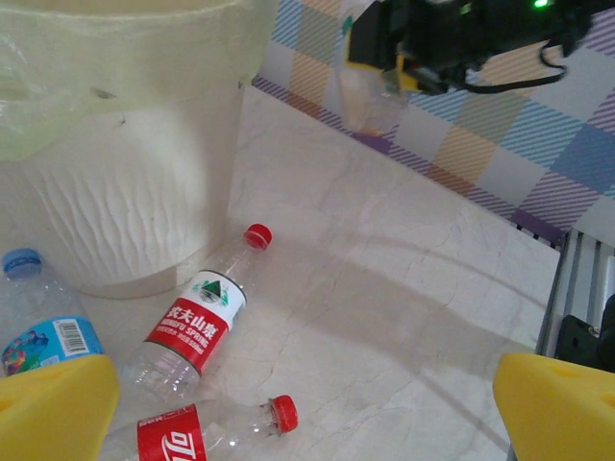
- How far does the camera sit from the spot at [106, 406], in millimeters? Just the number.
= 89
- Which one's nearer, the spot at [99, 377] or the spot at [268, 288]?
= spot at [99, 377]
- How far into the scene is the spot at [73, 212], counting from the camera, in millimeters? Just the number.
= 307
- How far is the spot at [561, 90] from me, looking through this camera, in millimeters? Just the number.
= 558
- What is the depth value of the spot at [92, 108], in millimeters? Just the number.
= 234
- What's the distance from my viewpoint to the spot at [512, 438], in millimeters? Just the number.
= 87
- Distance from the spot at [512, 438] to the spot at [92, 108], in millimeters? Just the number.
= 265
